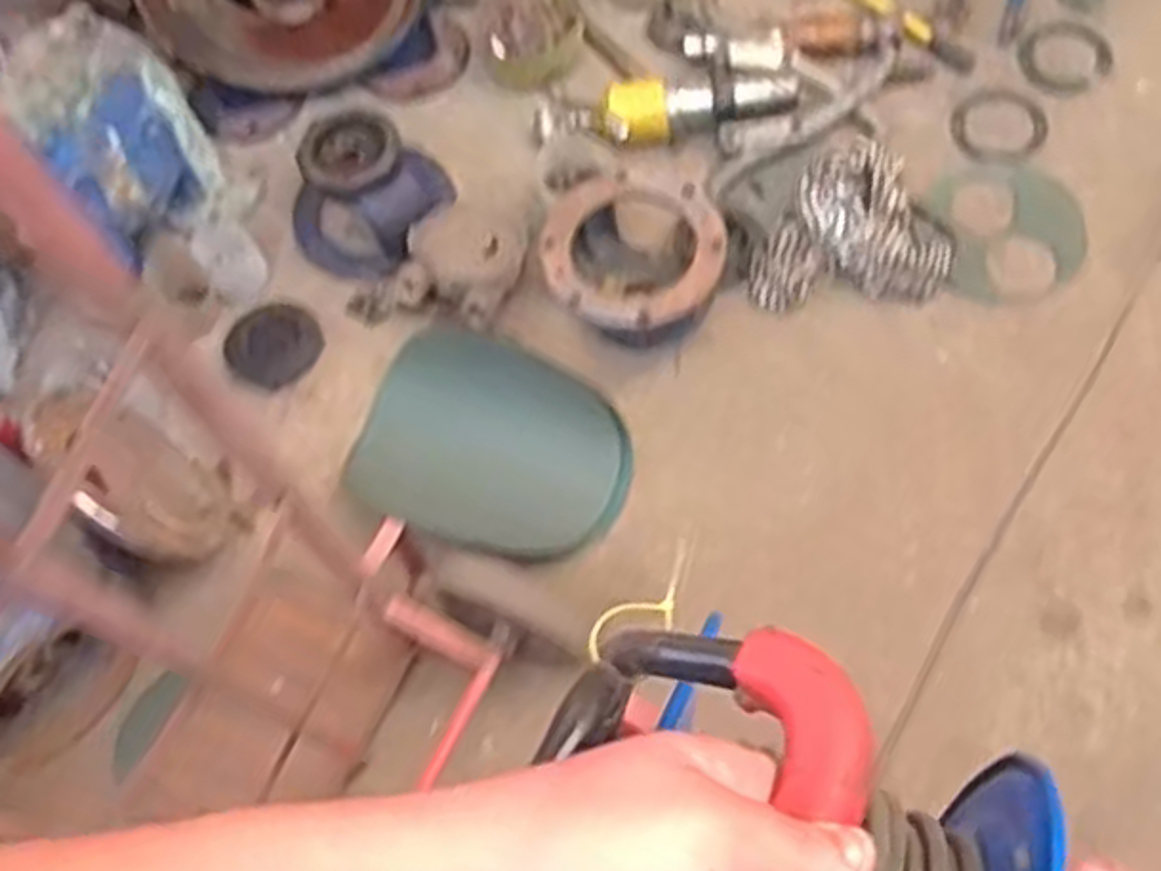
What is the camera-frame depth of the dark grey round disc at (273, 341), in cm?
176.8
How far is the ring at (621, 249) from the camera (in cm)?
170.0
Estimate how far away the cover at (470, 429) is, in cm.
170.5
